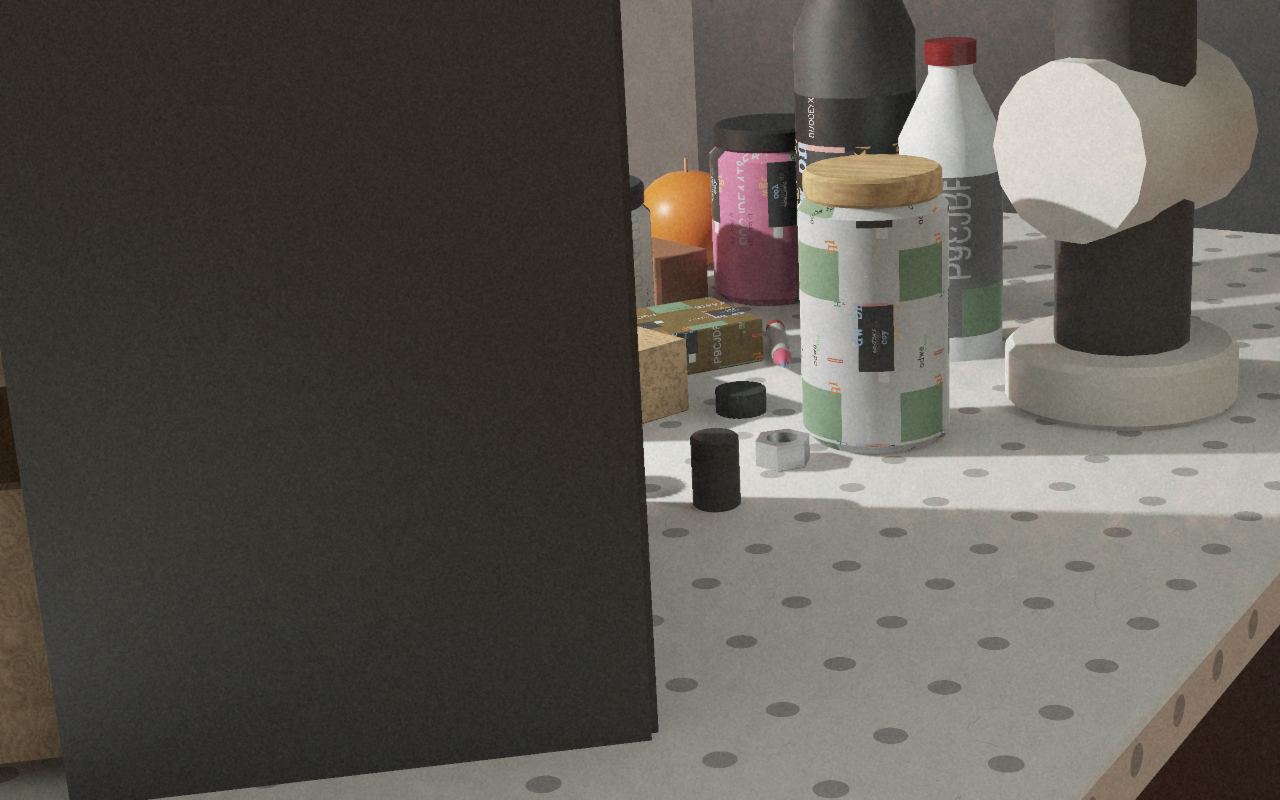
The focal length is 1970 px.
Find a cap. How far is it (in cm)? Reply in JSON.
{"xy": [740, 399], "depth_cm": 109.3}
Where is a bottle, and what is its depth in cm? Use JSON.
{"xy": [970, 189], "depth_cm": 115.0}
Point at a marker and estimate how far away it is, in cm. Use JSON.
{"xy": [778, 343], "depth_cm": 119.6}
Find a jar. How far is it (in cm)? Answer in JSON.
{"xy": [755, 209], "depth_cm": 130.2}
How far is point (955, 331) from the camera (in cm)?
117.5
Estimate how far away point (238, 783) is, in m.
0.713
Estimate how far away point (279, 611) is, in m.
0.696
